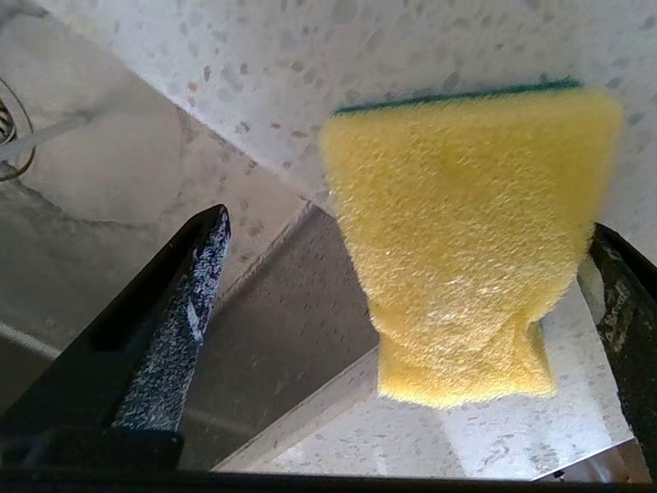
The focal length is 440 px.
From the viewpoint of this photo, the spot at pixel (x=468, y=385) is 5 in away.
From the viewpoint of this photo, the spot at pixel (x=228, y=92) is 4 in away.
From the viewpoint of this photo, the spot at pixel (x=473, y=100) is 4 in away.
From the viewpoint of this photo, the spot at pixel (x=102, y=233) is 16 in away.
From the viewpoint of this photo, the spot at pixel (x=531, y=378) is 5 in away.
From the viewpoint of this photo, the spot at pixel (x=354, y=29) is 4 in away.
